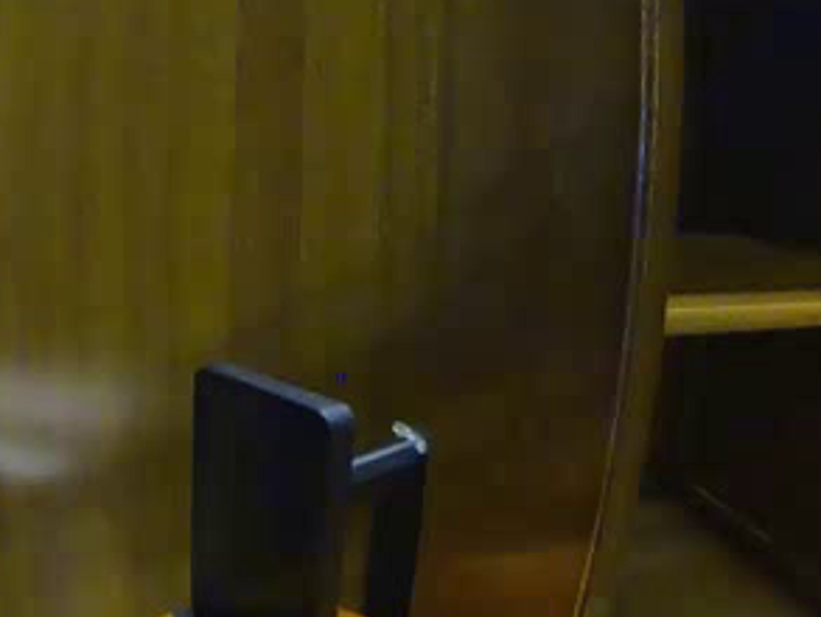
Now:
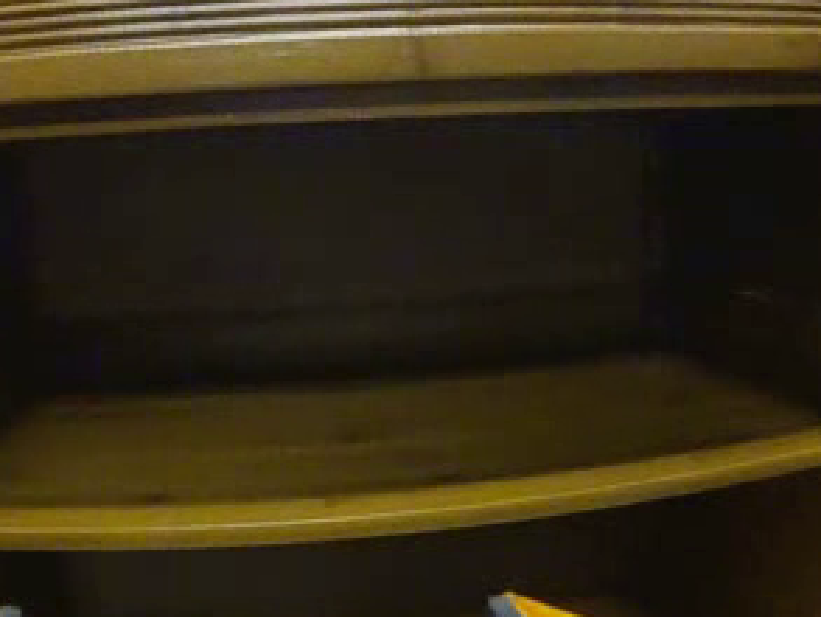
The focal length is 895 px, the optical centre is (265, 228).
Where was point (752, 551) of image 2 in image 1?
out of view
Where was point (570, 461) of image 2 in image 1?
[693, 292]
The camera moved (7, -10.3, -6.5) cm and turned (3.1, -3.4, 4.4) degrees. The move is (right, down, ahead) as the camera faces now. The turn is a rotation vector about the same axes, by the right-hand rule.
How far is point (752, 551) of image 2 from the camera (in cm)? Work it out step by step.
Match in image 1: out of view, so can't triangulate
Depth ≈ 54.5 cm
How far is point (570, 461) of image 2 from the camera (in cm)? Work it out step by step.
Match in image 1: (693, 292)
Lens distortion: too large to triangulate
Depth ≈ 45.1 cm
